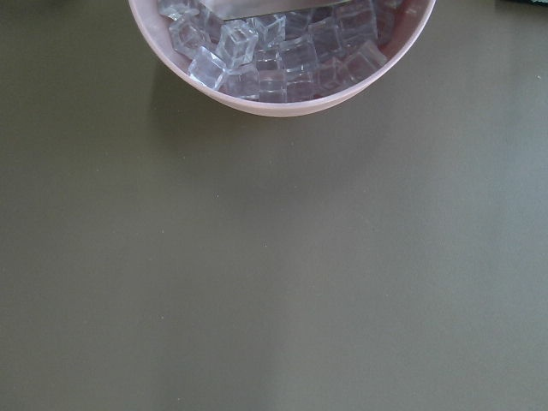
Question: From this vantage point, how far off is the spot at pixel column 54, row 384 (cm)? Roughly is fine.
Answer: ~32 cm.

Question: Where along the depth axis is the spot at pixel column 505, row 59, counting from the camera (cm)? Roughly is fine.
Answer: ~33 cm.

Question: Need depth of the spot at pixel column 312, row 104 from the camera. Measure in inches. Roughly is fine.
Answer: ~9 in.

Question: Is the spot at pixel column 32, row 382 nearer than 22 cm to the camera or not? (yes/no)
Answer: No.

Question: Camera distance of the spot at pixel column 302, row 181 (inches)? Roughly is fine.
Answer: ~13 in.

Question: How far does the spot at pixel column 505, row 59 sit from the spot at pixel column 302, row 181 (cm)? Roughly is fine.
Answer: ~20 cm.

